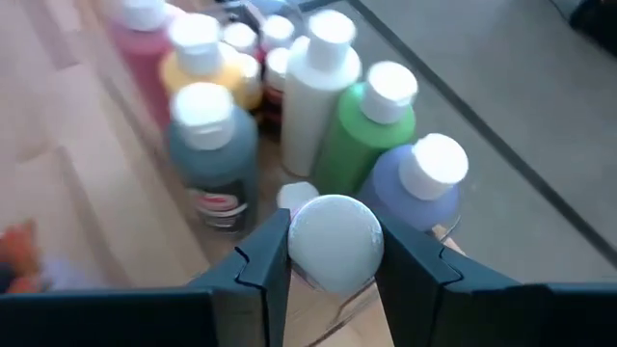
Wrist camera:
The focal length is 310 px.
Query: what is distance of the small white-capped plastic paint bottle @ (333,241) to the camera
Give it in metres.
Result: 0.089 metres
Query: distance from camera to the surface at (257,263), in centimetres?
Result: 6.8 centimetres
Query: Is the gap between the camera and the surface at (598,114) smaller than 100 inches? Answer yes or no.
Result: yes
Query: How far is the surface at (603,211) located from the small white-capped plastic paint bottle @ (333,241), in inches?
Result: 72.2 inches
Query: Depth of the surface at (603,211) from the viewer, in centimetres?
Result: 137.0 centimetres
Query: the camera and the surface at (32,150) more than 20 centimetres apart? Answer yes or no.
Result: yes
